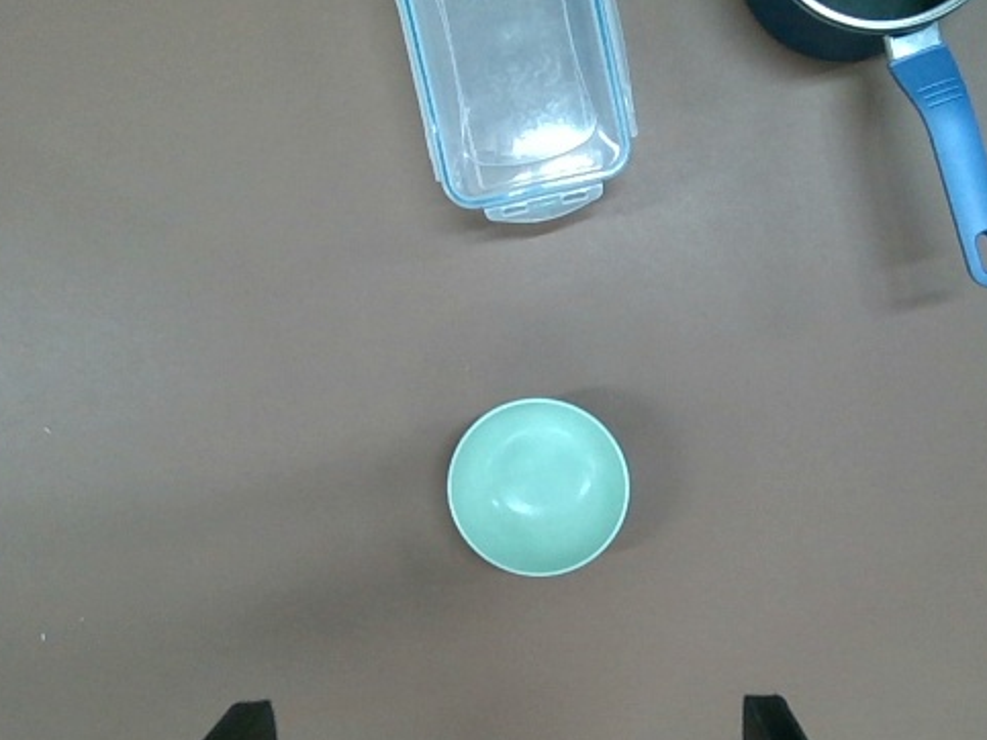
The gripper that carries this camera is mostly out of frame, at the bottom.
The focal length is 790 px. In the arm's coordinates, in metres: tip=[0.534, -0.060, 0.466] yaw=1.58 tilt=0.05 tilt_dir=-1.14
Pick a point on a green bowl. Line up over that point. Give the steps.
Green bowl: pixel (540, 487)
Where the gripper would land: (569, 424)
Error right in the picture: about -0.022 m
Error up in the picture: about -0.050 m
Picture right, in the arm's axes = (cos(yaw), sin(yaw)) = (cos(1.58), sin(1.58)) = (-0.009, 1.000)
Picture up, in the arm's axes = (-sin(yaw), cos(yaw)) = (-1.000, -0.009)
Move = error right * picture right + error up * picture up = -0.022 * (-0.009, 1.000) + (-0.050) * (-1.000, -0.009) = (0.050, -0.022) m
New position = tip + move = (0.534, -0.060) + (0.050, -0.022) = (0.584, -0.082) m
Distance to move = sqrt(0.050^2 + (-0.022)^2) = 0.055 m
Lined up already (within 0.02 m)? 0.055 >= 0.02, so no
